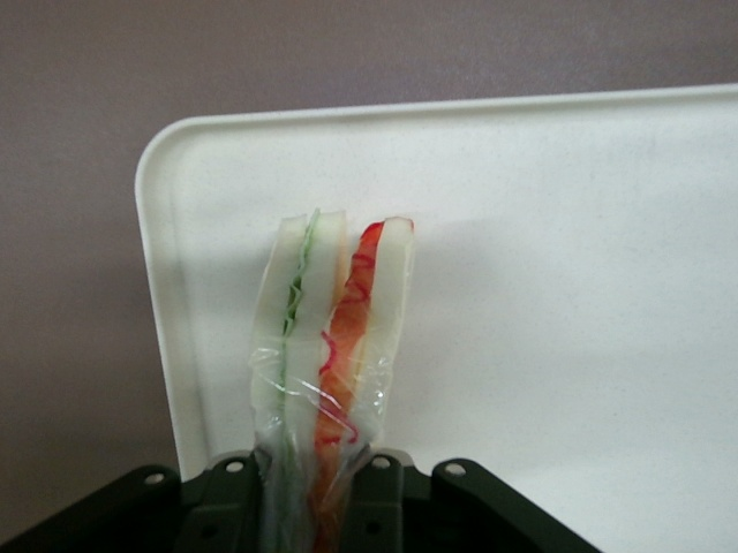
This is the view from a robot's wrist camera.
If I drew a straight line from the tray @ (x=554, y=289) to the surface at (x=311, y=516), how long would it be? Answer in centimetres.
about 15.2 centimetres
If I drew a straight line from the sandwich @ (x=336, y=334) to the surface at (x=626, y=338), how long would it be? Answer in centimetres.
about 15.3 centimetres
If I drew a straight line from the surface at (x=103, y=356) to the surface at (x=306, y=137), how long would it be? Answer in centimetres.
about 16.0 centimetres
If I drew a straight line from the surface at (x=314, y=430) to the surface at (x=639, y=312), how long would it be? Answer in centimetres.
about 17.0 centimetres
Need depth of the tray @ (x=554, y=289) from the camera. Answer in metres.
about 0.214 metres
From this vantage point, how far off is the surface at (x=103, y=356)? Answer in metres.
about 0.239 metres
